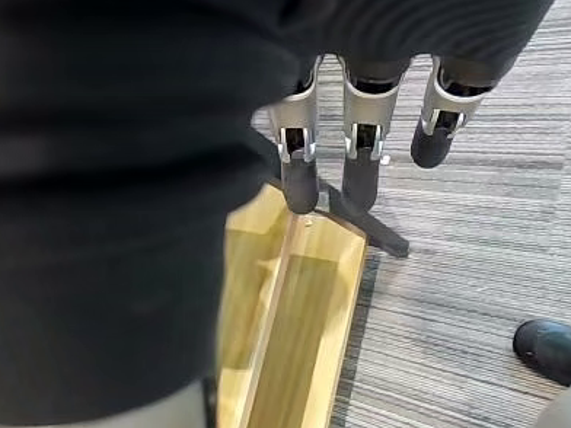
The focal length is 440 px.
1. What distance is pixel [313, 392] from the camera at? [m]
Close to 0.524 m.
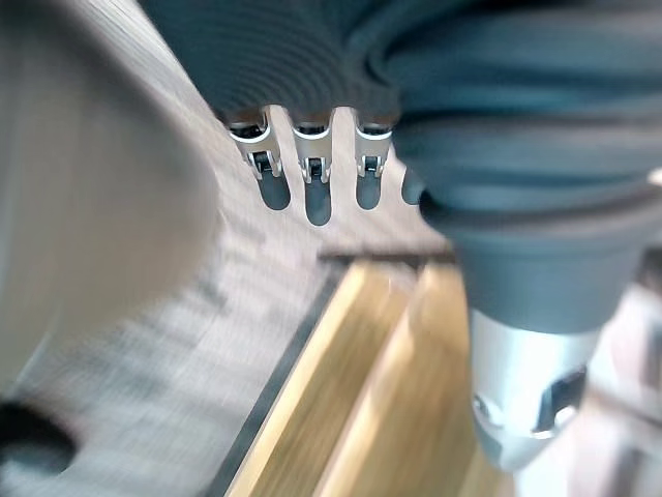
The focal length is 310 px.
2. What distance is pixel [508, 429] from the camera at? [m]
Close to 0.105 m.
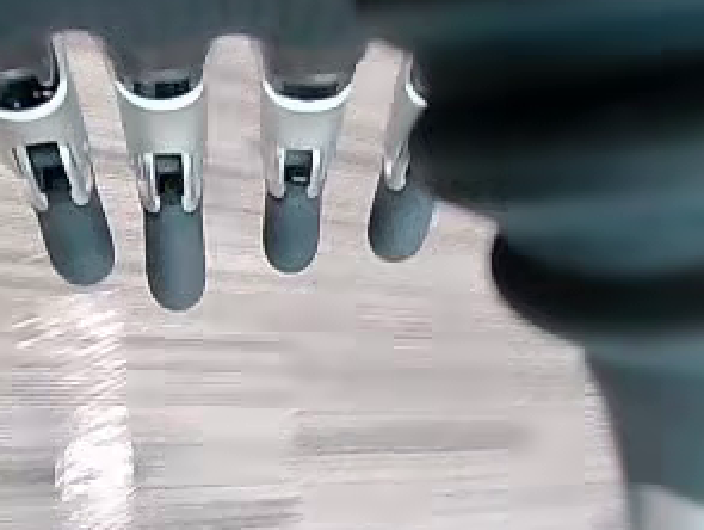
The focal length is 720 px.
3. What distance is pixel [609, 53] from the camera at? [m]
Close to 0.055 m.
